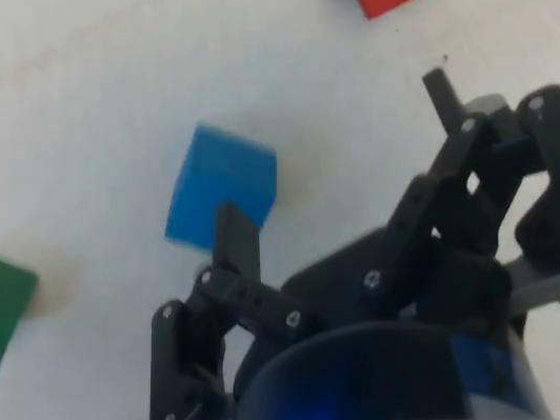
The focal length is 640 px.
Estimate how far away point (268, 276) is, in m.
0.439
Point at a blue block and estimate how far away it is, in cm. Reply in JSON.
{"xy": [222, 186], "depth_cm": 34.1}
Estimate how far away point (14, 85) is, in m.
0.362
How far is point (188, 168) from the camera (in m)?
0.340
